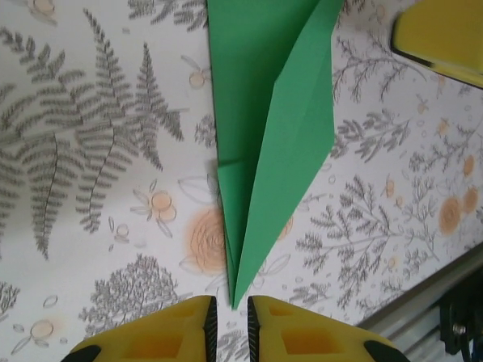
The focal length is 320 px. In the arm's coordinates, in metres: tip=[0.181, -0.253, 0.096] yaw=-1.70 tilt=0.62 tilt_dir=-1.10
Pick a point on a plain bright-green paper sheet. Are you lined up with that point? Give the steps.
Plain bright-green paper sheet: at (269, 44)
Where the gripper would land if lowered vertically: (149, 243)
Offset right in the image ≈ 0.073 m
Offset up in the image ≈ 0.110 m
Image right, in the arm's axes = (cos(yaw), sin(yaw)) = (cos(-1.70), sin(-1.70)) = (-0.129, -0.992)
Image up, in the arm's axes = (-sin(yaw), cos(yaw)) = (0.992, -0.129)
Move = offset right × image right + offset up × image up = 0.073 × (-0.129, -0.992) + 0.110 × (0.992, -0.129) = (0.100, -0.087) m
Target = tip + move = (0.181, -0.253) + (0.100, -0.087) = (0.281, -0.340) m
Length of the move = √(0.100² + (-0.087)²) = 0.133 m
Lined up (within 0.02 m)? 0.133 ≥ 0.02, so no
